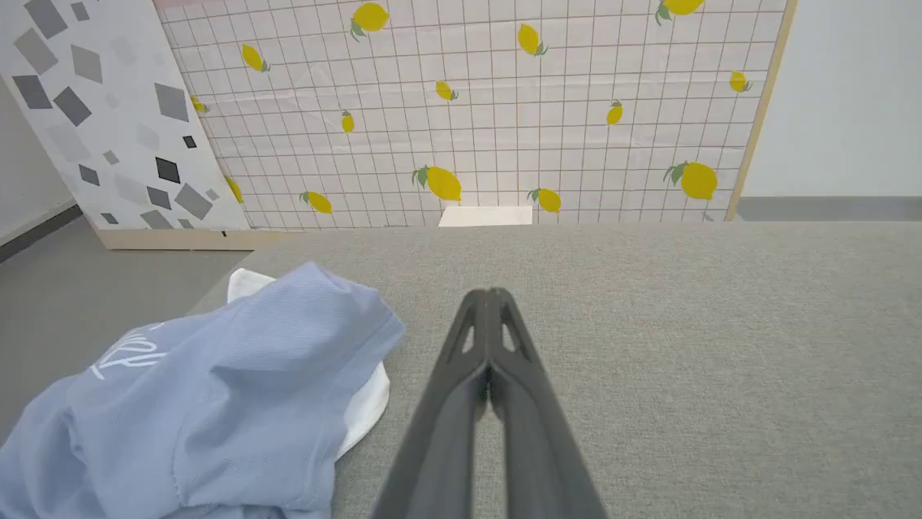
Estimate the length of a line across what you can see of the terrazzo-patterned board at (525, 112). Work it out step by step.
Actual size ≈ 125.9 cm
Opposite edges: (199, 112), (757, 112)
Apparent size = 757 − 199 = 558 px
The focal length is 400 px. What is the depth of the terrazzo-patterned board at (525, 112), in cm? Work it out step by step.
Depth = focal length × actual size / apparent size = 400 × 125.9 / 558 = 90.3 cm
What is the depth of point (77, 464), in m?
0.17
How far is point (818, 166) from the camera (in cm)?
102.9
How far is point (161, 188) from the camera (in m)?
1.09
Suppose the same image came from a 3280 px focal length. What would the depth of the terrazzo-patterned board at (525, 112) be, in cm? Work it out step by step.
Depth = focal length × actual size / apparent size = 3280 × 125.9 / 558 = 740.1 cm
